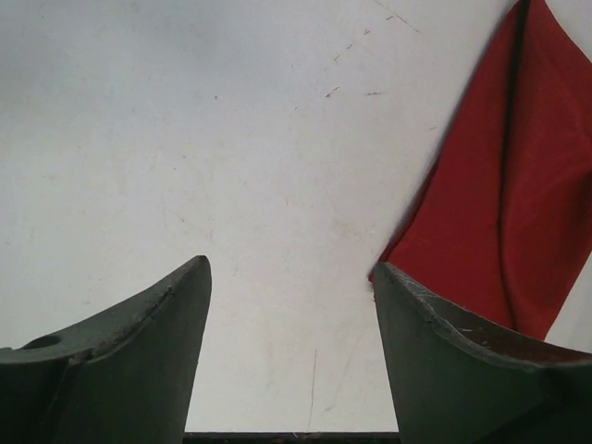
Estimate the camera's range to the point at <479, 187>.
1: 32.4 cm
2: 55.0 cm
1: 32.4 cm
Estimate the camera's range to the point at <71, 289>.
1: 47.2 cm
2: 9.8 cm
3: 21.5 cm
3: 21.5 cm
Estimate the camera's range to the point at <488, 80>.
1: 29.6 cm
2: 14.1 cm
1: 29.6 cm
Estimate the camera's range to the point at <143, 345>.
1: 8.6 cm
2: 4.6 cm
1: 8.6 cm
